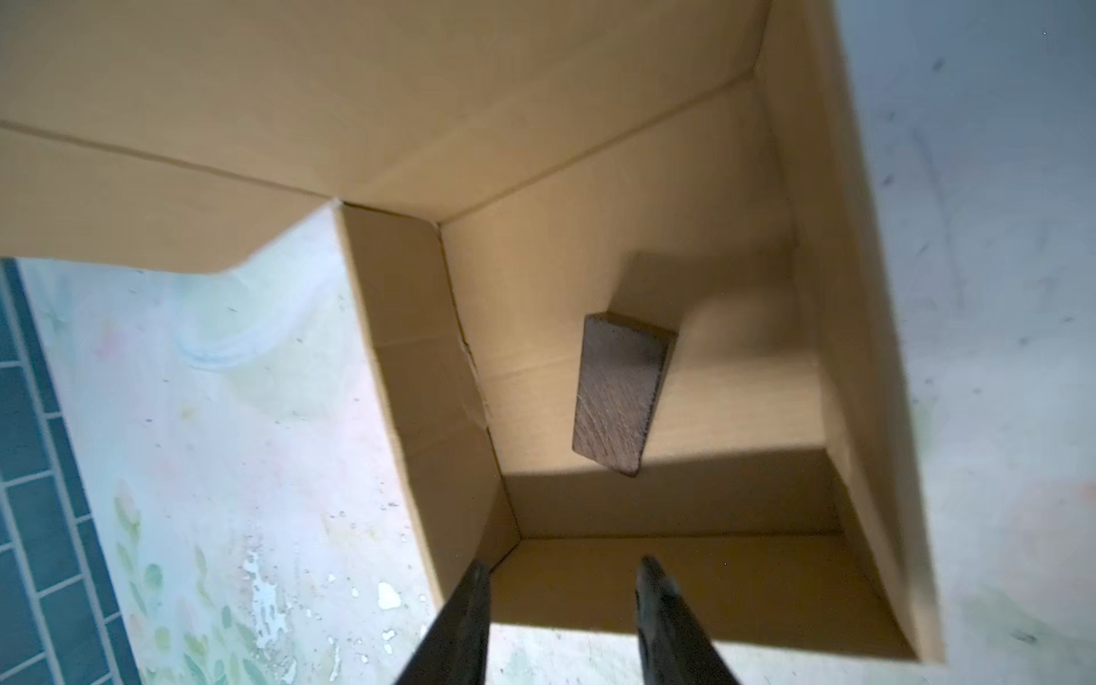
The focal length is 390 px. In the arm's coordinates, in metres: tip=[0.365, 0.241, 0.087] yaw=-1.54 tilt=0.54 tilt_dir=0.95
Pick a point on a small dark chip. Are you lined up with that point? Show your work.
Small dark chip: at (623, 392)
Going straight down, the gripper lands at: (630, 462)
Offset right in the picture ≈ -0.003 m
Offset up in the picture ≈ 0.027 m
Picture right, in the arm's axes = (cos(yaw), sin(yaw)) = (cos(-1.54), sin(-1.54)) = (0.031, -1.000)
Picture up, in the arm's axes = (-sin(yaw), cos(yaw)) = (1.000, 0.031)
Move = offset right * picture right + offset up * picture up = -0.003 * (0.031, -1.000) + 0.027 * (1.000, 0.031) = (0.027, 0.004) m
New position = tip + move = (0.365, 0.241) + (0.027, 0.004) = (0.392, 0.245) m
Length of the move = sqrt(0.027^2 + 0.004^2) = 0.027 m
Lined up (within 0.02 m)? 0.027 >= 0.02, so no
